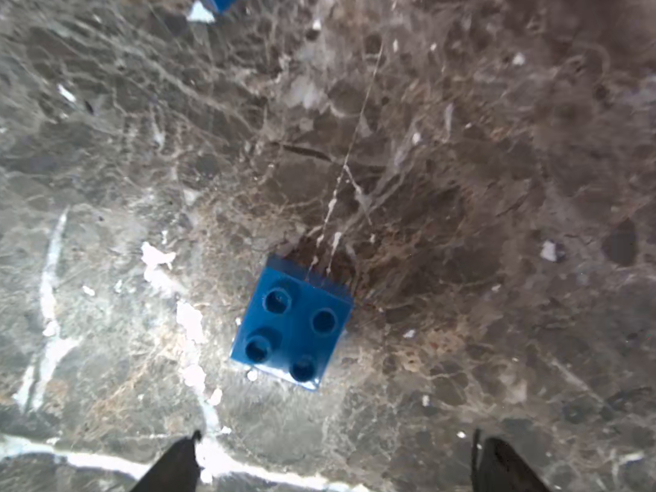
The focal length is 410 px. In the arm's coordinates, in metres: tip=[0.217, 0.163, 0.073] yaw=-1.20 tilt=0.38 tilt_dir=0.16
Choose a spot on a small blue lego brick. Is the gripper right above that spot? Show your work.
Small blue lego brick: pixel (298, 311)
Going straight down, the gripper lands at: (327, 376)
Gap right in the image ≈ -0.009 m
Gap up in the image ≈ 0.021 m
Image right, in the arm's axes = (cos(yaw), sin(yaw)) = (cos(-1.20), sin(-1.20)) = (0.362, -0.932)
Image up, in the arm's axes = (-sin(yaw), cos(yaw)) = (0.932, 0.362)
Move = gap right · image right + gap up · image up = -0.009 · (0.362, -0.932) + 0.021 · (0.932, 0.362) = (0.016, 0.016) m
Goal = tip + move = (0.217, 0.163) + (0.016, 0.016) = (0.233, 0.179) m
Distance to move = √(0.016² + 0.016²) = 0.023 m
Lined up (within 0.02 m)? 0.023 ≥ 0.02, so no
